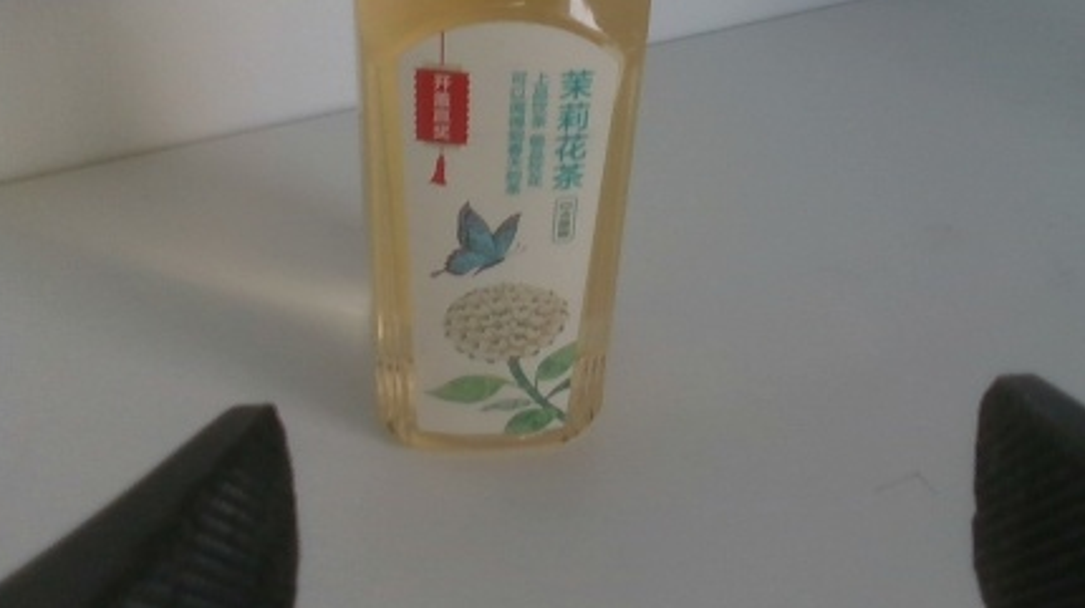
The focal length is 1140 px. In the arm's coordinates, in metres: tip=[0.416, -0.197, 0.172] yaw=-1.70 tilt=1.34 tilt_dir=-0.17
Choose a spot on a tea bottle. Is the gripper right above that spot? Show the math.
Tea bottle: pixel (503, 162)
Spot straight below the gripper: below the picture
Gap right in the picture ≈ -0.020 m
Gap up in the picture ≈ 0.109 m
Picture right, in the arm's axes = (cos(yaw), sin(yaw)) = (cos(-1.70), sin(-1.70)) = (-0.129, -0.992)
Picture up, in the arm's axes = (-sin(yaw), cos(yaw)) = (0.992, -0.129)
Move = gap right × picture right + gap up × picture up = -0.020 × (-0.129, -0.992) + 0.109 × (0.992, -0.129) = (0.111, 0.006) m
Goal = tip + move = (0.416, -0.197) + (0.111, 0.006) = (0.527, -0.191) m
Length of the move = √(0.111² + 0.006²) = 0.111 m
Lined up (within 0.02 m)? 0.111 ≥ 0.02, so no
